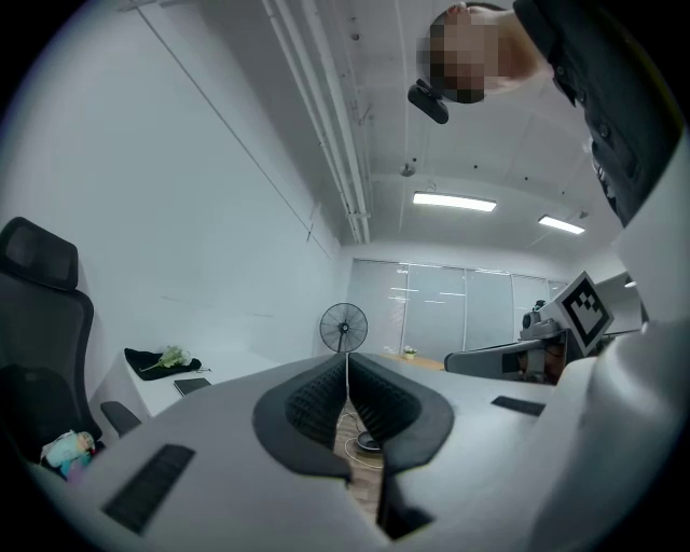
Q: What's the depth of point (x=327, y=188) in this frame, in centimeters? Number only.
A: 229.1
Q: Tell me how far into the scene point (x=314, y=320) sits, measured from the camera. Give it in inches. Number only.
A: 91.4
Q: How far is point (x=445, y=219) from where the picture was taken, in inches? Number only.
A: 113.1
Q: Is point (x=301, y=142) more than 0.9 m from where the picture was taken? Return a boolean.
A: true
